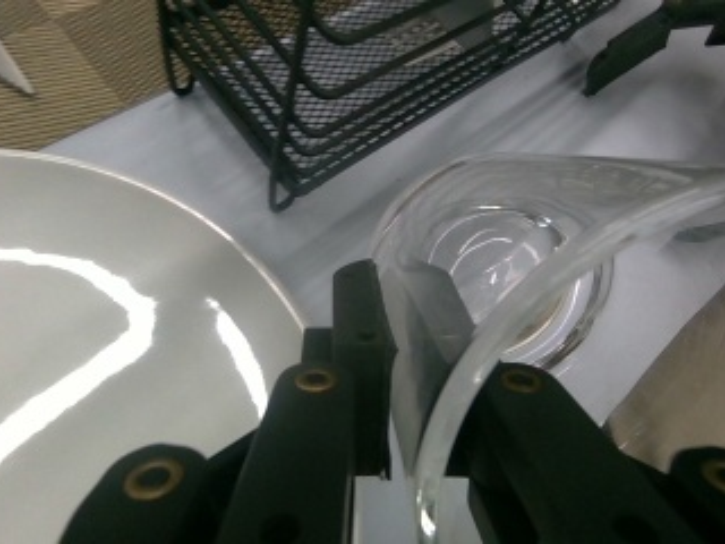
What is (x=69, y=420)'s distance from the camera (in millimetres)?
142

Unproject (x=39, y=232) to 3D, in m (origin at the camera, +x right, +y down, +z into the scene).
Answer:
(-0.101, -0.012, 0.148)

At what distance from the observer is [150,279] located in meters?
0.153

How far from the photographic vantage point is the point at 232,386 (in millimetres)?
151

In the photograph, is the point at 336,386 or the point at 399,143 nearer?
the point at 336,386

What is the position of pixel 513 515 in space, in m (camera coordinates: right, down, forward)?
(0.020, 0.033, 0.066)

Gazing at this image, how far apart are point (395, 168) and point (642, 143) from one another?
5.31 inches

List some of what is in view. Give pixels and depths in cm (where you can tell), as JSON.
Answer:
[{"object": "plate", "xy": [30, 341], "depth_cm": 14.5}, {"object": "glass wall", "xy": [492, 261]}]

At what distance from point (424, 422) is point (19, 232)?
140mm

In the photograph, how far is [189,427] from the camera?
0.149 meters

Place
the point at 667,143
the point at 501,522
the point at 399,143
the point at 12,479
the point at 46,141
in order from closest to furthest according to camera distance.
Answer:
1. the point at 501,522
2. the point at 12,479
3. the point at 46,141
4. the point at 399,143
5. the point at 667,143

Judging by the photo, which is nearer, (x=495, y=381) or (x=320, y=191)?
(x=495, y=381)

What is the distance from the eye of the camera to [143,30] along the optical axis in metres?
0.199

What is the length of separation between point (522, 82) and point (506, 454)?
0.222m

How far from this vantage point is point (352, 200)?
19.6 cm

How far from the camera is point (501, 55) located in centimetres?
18.6

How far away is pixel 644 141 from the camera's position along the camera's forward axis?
25.2 cm

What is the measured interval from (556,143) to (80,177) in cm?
20.1
